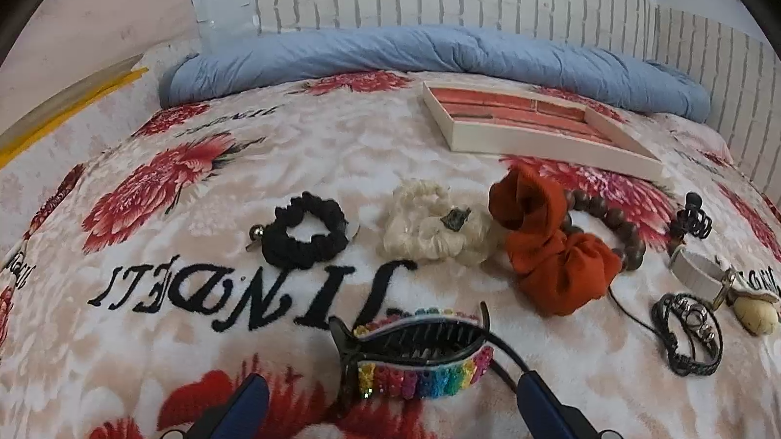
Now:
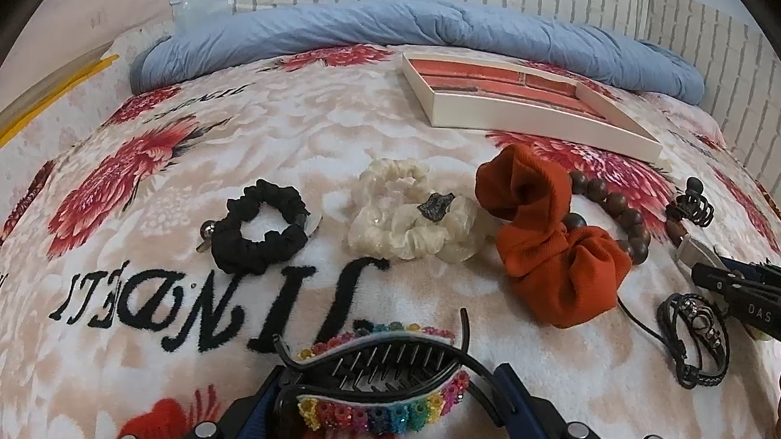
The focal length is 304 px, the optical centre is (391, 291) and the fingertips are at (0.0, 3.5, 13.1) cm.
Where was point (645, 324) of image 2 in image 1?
[639, 319]
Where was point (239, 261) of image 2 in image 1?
[290, 256]
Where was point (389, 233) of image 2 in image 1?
[417, 238]
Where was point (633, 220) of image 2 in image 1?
[630, 231]
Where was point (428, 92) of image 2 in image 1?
[448, 120]
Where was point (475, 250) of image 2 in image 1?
[488, 254]
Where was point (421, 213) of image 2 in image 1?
[443, 224]
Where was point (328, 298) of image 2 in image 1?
[365, 291]
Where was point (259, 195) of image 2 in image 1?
[304, 205]
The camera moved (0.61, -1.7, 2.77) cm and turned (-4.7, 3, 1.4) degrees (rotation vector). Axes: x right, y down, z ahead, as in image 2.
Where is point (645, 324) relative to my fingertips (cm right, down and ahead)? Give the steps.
In image 1: (639, 319)
Lens distortion: too large to triangulate
Depth: about 13.1 cm
Right of the camera: about 15.0 cm
Down from the camera: about 2.0 cm
Offset = (right, down, depth) - fingertips = (15.0, 2.0, 13.1) - (0.0, 3.5, 13.1) = (15.0, -1.5, 0.0) cm
Between the fingers? no
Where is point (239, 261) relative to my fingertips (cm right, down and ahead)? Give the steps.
In image 1: (290, 256)
Lens distortion: too large to triangulate
Depth: about 13.9 cm
Right of the camera: about -7.7 cm
Down from the camera: about -1.5 cm
Offset = (right, down, depth) - fingertips = (-7.7, -1.5, 13.9) - (0.0, 3.5, 13.1) = (-7.7, -5.0, 0.8) cm
Between the fingers? no
